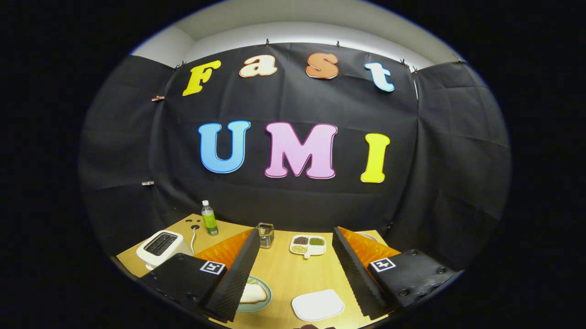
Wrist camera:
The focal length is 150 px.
Point to a small metal holder, then give the depth in mm.
column 265, row 234, 578 mm

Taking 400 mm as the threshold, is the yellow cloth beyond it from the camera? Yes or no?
No yellow cloth in view, so I can't say.

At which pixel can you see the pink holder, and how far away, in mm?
I can't tell, because I don't see any pink holder.

distance from the spot at pixel column 202, row 200 to the wooden table seen at column 293, row 274? Report lengths in mm. No need to be exact.
728 mm

Find the green-labelled bottle. Give the pixel, then the depth in mm.
column 209, row 218, 594 mm

